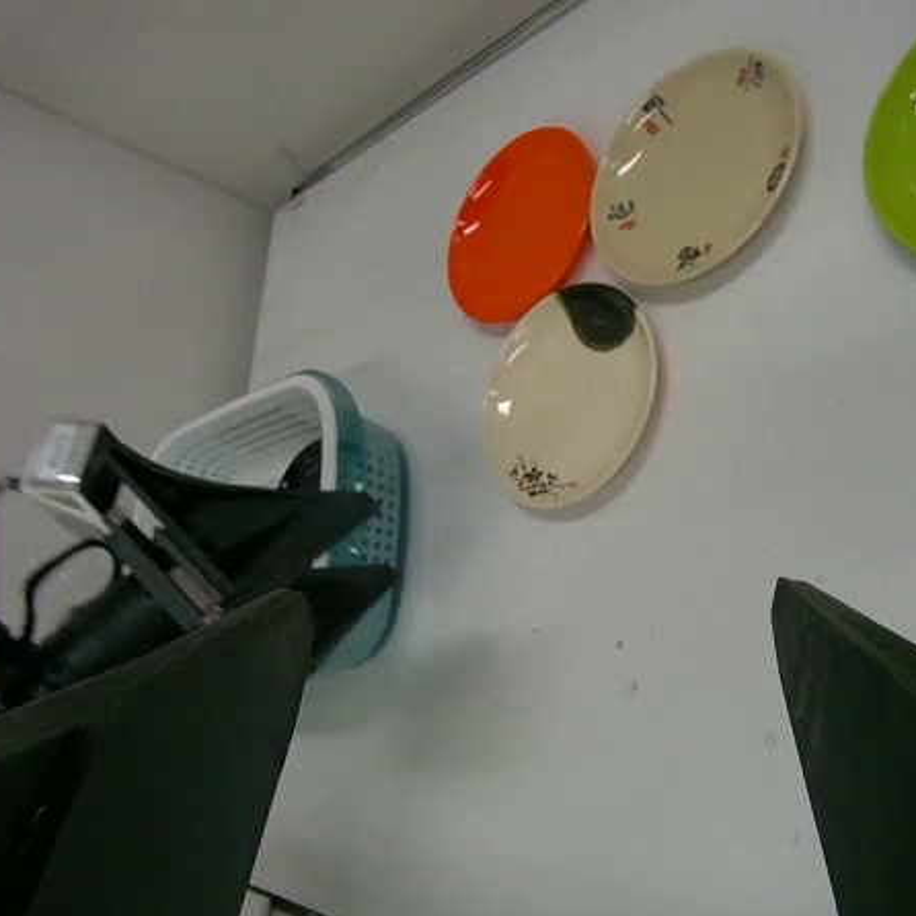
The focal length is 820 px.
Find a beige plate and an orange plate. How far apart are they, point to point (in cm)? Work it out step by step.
Beige plate: at (695, 173), depth ≈ 50.0 cm
Orange plate: at (520, 224), depth ≈ 60.1 cm
Difference across the image ≈ 11.4 cm
Depth difference = 60.1 - 50.0 = 10.1 cm
Distance = √(difference across the image² + depth difference²) = √(11.4² + 10.1²) = 15.2 cm
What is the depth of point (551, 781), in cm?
48.6
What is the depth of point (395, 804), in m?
0.578
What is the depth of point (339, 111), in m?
0.800
